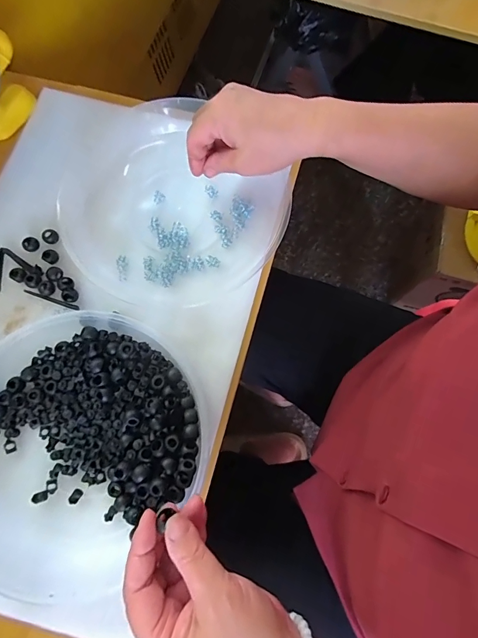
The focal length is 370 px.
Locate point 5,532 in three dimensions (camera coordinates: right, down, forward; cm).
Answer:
(-19.6, 18.1, 34.5)

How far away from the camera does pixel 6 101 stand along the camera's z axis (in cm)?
46.8

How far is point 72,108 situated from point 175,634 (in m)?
0.53

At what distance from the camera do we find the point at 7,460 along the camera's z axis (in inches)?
14.53

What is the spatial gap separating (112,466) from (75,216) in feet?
0.86

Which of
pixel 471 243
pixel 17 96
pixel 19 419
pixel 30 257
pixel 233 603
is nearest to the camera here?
pixel 233 603

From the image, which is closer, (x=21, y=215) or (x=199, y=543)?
(x=199, y=543)

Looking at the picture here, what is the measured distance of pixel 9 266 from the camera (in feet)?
1.37

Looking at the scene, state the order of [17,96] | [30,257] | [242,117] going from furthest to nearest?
1. [17,96]
2. [30,257]
3. [242,117]

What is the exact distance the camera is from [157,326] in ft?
1.26

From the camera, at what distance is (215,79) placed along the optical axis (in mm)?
1110

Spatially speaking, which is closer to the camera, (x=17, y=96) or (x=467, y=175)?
(x=467, y=175)

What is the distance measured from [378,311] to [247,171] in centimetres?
27.2

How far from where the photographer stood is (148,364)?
36.5cm

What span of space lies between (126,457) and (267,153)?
0.30 m

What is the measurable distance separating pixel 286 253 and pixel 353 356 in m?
0.53

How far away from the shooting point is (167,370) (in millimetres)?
363

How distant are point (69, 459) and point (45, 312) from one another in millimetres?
147

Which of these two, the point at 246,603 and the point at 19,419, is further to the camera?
the point at 19,419

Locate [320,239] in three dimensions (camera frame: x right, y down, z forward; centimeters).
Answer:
(23.4, -22.5, 101.1)

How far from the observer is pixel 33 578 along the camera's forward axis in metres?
0.33

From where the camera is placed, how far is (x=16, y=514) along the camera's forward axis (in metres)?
0.35

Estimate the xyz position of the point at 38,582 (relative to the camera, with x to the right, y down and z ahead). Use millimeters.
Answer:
(-159, 210, 325)
